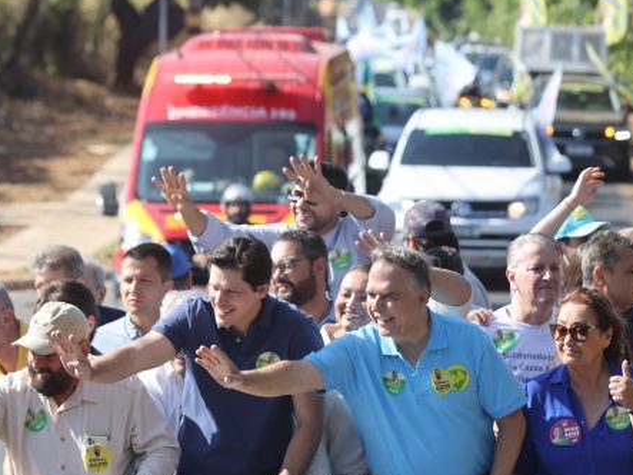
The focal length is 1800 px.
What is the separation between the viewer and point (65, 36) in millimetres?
53633

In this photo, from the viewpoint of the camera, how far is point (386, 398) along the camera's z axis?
5.50 m

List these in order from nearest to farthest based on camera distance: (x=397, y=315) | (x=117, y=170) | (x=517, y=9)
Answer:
(x=397, y=315) < (x=117, y=170) < (x=517, y=9)

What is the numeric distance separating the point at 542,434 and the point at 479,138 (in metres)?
15.2

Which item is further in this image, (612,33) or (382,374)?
(612,33)

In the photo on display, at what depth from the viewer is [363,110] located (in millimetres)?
28002

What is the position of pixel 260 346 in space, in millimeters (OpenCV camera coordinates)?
(-185, 362, 5980)

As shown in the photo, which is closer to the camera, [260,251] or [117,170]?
[260,251]

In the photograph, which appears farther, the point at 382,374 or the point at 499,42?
the point at 499,42

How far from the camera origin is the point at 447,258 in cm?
798

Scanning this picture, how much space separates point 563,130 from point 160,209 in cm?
1576

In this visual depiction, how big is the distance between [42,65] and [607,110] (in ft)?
78.9

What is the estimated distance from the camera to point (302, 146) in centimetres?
1692

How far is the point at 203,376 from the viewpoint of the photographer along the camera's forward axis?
5.90m

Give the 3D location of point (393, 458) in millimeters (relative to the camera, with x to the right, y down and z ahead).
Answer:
(237, 679, 5540)

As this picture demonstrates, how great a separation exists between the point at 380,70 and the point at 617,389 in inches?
1283

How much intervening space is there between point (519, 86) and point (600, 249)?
29.7 metres

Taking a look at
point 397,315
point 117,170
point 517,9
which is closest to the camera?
point 397,315

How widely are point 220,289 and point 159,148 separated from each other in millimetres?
11295

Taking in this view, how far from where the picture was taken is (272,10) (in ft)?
245

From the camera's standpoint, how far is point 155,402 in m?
5.91

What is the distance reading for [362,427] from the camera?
558cm

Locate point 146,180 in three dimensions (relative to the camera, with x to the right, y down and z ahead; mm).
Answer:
(-1585, -526, 16846)
